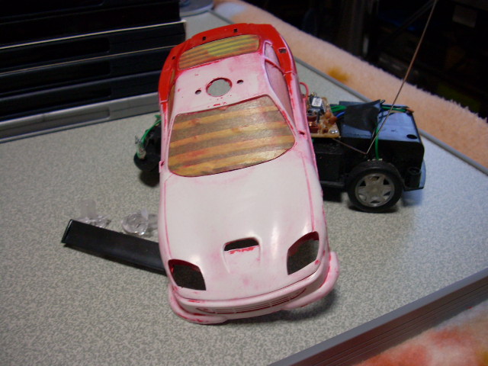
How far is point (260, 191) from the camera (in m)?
0.215
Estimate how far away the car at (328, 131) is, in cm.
29.0
